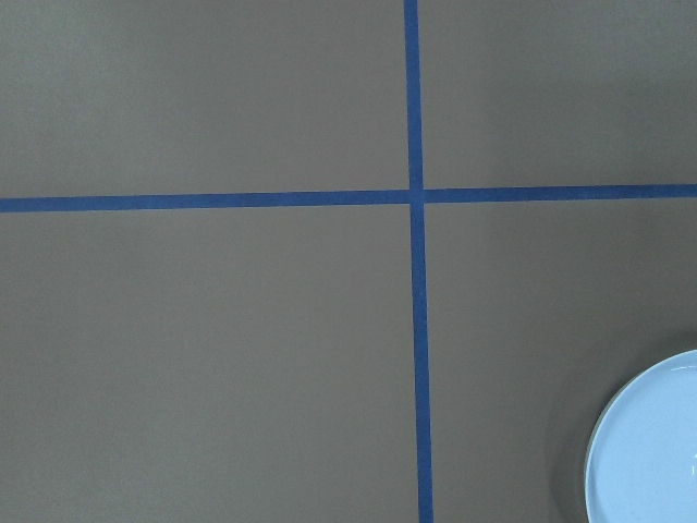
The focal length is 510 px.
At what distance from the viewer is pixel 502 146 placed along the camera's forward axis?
362mm

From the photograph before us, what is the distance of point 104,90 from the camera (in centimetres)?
36.2

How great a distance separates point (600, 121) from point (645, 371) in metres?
0.18

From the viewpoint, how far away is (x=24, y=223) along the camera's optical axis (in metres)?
0.36

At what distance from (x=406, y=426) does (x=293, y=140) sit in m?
0.22

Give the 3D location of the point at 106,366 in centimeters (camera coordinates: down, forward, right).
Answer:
(7.2, 35.5, -17.0)

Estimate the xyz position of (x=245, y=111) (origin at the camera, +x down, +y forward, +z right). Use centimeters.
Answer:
(-10.9, 36.2, -7.4)

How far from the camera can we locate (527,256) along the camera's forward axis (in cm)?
35.9

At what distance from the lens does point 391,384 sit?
0.35 meters

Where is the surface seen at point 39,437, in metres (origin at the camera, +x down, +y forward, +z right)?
(0.122, 0.353, -0.217)

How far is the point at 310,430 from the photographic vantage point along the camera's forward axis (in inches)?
13.92

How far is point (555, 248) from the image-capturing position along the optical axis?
35.9 cm

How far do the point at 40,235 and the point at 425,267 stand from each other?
0.899 feet

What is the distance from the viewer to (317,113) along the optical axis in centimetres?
36.2

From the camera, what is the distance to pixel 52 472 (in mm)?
353

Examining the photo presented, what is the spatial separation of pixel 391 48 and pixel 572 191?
165mm

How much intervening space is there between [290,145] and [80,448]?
0.851 ft

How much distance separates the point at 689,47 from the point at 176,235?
1.295 feet
